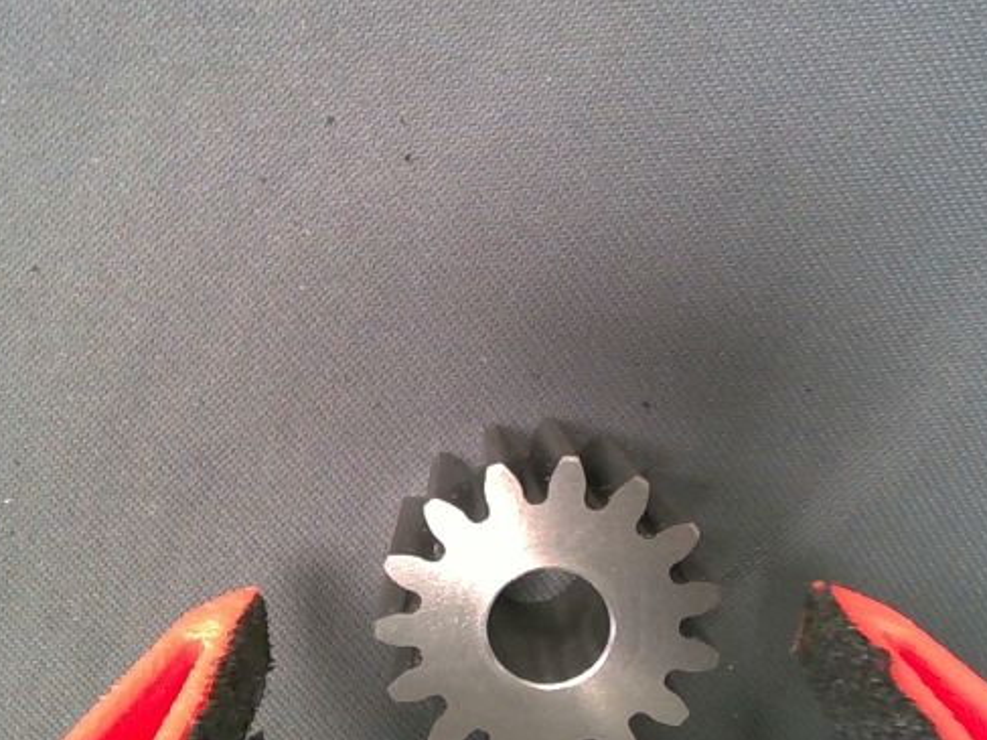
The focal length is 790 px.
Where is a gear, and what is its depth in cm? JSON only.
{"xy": [527, 666], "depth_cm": 10.0}
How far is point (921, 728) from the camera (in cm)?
7.3
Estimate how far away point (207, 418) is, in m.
0.12
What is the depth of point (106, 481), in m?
0.12
